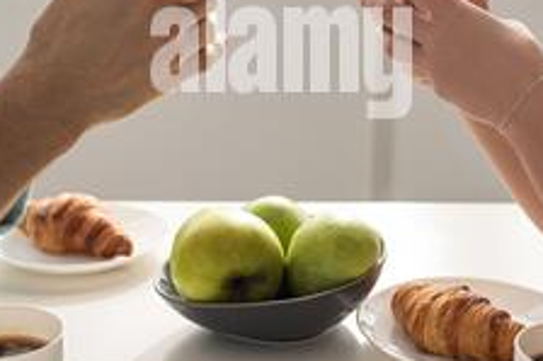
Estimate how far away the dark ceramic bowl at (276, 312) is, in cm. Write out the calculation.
Opposite edges: (156, 289), (374, 287)
Physical span: about 17.6 cm
Span in pixels = sqrt((374 - 156)^2 + (289 - 287)^2) = 218 px
Focal length: about 1140 px
Distance = focal length * physical span / span in pixels = 1140 * 17.6 / 218 = 92.0 cm
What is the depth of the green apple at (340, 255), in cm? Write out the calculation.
Opposite edges: (286, 255), (383, 255)
Physical span: about 8.1 cm
Span in pixels = 383 - 286 = 97 px
Distance = focal length * physical span / span in pixels = 1140 * 8.1 / 97 = 95.2 cm
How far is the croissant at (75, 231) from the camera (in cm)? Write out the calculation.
Opposite edges: (18, 228), (131, 238)
Physical span: about 11.1 cm
Span in pixels = sqrt((131 - 18)^2 + (238 - 228)^2) = 113 px
Distance = focal length * physical span / span in pixels = 1140 * 11.1 / 113 = 112.0 cm
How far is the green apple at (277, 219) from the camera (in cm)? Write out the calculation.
Opposite edges: (248, 203), (289, 246)
Physical span: about 5.3 cm
Span in pixels = sqrt((289 - 248)^2 + (246 - 203)^2) = 59 px
Distance = focal length * physical span / span in pixels = 1140 * 5.3 / 59 = 102.4 cm
